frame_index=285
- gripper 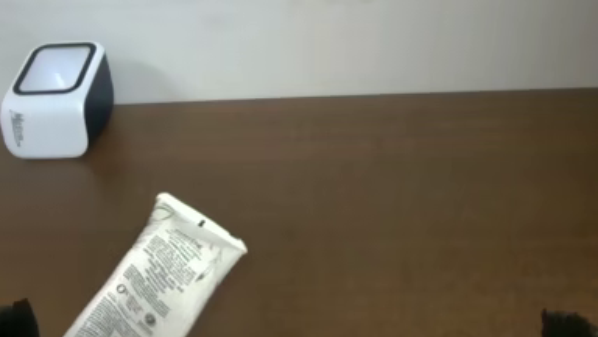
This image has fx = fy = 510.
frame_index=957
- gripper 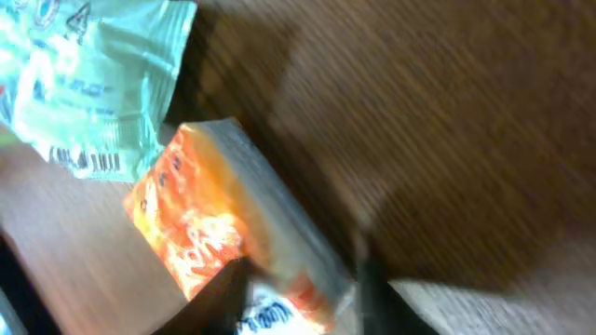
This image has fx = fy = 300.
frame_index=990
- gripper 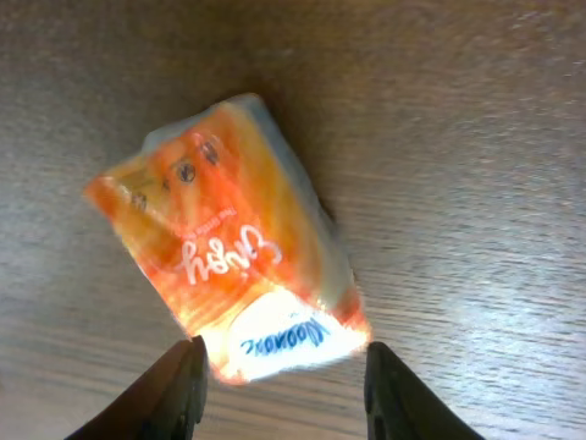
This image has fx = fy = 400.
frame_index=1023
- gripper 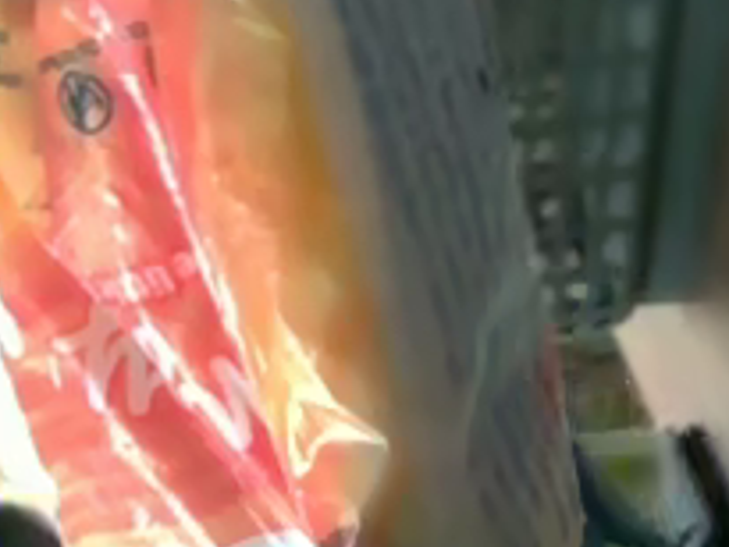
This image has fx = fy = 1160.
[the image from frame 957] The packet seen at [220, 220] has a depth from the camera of 89 millimeters.
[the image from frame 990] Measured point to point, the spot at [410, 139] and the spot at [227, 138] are 51 millimeters apart.
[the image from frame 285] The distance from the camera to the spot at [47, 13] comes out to 577 millimeters.
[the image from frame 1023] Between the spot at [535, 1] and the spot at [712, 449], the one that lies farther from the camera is the spot at [712, 449].
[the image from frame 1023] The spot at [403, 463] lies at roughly 85 millimeters from the camera.
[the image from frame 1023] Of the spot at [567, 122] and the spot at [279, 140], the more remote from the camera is the spot at [567, 122].
